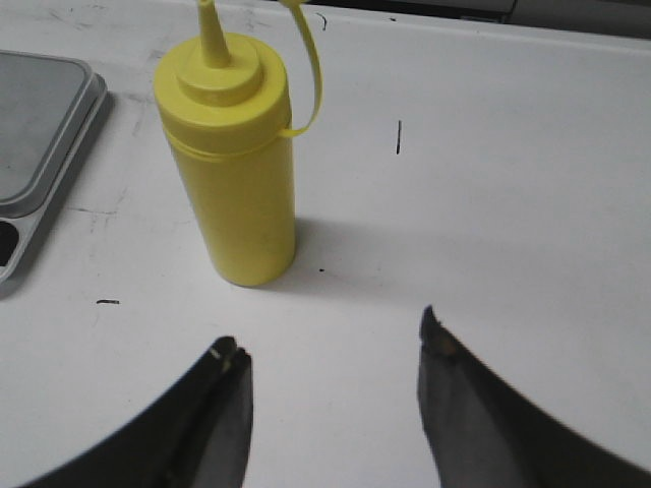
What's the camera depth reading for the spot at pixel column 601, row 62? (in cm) 48.9
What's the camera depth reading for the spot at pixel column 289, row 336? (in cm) 33.8
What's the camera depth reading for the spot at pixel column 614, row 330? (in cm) 34.6
